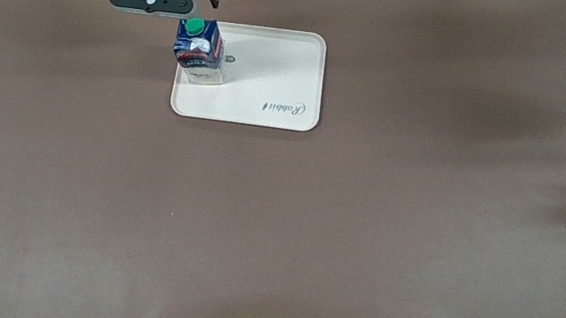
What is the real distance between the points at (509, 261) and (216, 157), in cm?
58.3
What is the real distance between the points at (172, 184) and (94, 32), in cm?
38.3
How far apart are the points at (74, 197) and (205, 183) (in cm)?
25.8
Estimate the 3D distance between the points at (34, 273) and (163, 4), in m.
0.62
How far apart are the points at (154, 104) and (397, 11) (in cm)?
56.4
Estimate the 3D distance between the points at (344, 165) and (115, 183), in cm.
45.4
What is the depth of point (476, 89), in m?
1.12
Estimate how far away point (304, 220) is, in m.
1.03
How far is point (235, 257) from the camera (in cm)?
101.4
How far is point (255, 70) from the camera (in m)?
1.14
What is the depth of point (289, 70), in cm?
114.1
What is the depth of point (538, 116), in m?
1.10
